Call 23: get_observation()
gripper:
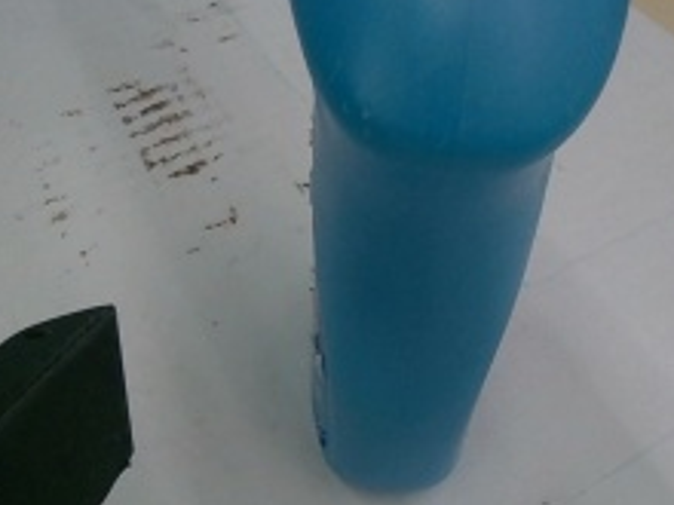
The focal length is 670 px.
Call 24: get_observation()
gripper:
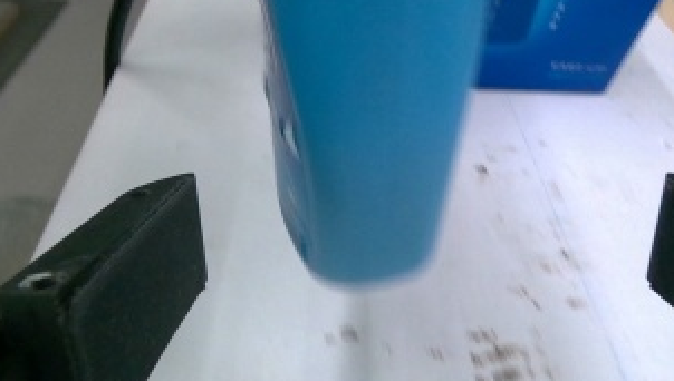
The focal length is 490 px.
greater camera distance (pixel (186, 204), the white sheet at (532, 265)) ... the white sheet at (532, 265)
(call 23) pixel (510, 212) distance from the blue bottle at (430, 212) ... 14 millimeters
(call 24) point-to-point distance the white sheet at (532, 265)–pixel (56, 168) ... 1177 millimeters
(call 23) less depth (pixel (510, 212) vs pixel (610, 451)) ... pixel (510, 212)
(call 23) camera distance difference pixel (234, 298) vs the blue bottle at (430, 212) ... 148 millimeters
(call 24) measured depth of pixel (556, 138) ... 342 millimeters
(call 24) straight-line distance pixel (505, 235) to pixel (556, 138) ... 104 millimeters
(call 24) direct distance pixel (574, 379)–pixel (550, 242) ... 82 millimeters
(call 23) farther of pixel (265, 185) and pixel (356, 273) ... pixel (265, 185)
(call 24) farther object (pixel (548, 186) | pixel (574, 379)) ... pixel (548, 186)
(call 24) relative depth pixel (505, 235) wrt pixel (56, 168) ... -885 millimeters
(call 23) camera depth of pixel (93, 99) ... 319 millimeters
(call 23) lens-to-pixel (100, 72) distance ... 331 millimeters
